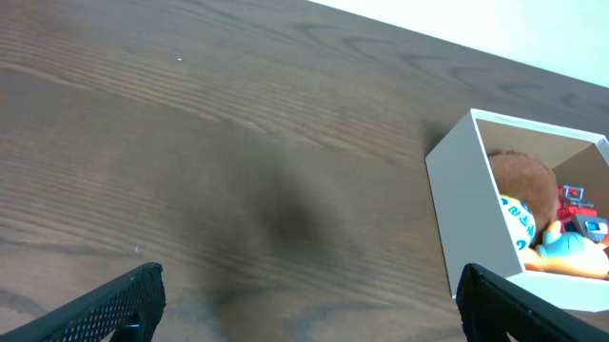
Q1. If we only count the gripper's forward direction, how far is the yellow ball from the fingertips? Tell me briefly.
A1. Around 7.3 inches to go.

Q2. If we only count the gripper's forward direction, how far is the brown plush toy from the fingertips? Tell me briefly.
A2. Around 8.7 inches to go.

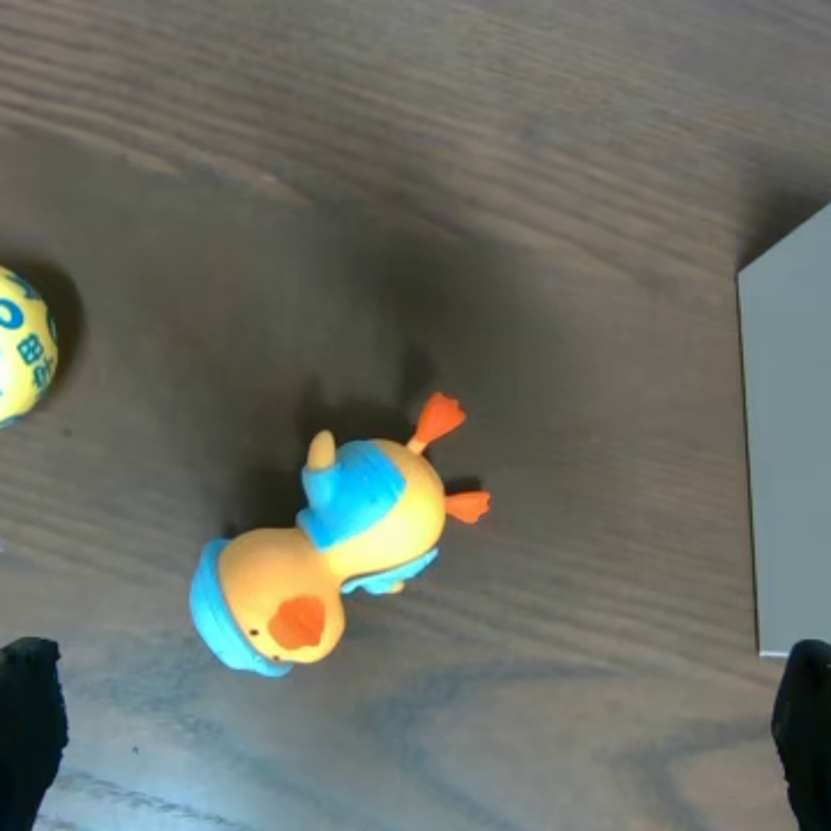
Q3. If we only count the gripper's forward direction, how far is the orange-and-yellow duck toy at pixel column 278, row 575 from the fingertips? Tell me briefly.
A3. Around 5.3 inches to go.

